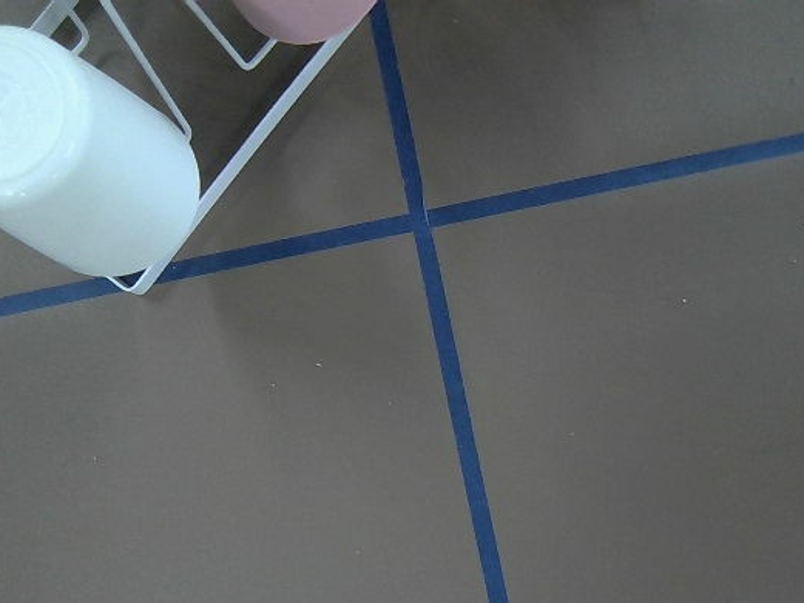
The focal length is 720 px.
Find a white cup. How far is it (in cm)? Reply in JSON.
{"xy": [31, 134], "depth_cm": 21.8}
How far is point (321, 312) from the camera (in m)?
0.378
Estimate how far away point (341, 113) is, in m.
0.382
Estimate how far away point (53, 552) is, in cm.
37.7
